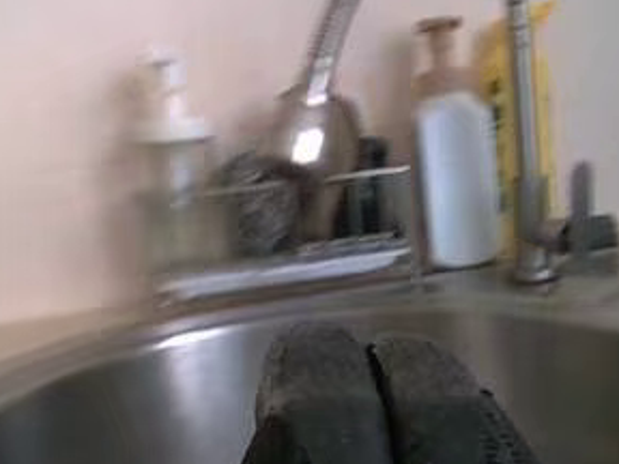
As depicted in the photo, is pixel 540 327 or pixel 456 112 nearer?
pixel 540 327

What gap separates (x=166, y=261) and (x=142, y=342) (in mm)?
87

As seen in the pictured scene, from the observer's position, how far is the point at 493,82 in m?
0.682

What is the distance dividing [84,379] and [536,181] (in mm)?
328

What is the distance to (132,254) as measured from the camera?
26.18 inches

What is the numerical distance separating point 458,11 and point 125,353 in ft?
1.229

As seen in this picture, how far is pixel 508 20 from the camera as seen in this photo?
0.593 m

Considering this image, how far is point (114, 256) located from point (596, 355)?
0.357 metres

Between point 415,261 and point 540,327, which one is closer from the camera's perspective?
point 540,327

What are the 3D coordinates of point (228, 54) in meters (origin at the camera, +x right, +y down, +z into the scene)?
(-0.061, -0.133, 0.663)

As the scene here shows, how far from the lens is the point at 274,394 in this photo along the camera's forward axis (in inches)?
3.08

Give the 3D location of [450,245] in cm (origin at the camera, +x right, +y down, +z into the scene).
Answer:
(10.4, 1.1, 65.6)

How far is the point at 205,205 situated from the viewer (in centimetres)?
62.5

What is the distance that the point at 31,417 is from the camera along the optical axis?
1.562 feet

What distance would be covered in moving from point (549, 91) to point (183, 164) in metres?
0.314

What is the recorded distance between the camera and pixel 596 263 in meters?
0.661

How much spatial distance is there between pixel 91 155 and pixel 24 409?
0.769ft

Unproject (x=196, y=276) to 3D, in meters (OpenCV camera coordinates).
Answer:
(-0.079, 0.031, 0.606)

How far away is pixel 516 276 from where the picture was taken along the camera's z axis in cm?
61.8

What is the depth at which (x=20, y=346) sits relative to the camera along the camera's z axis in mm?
573
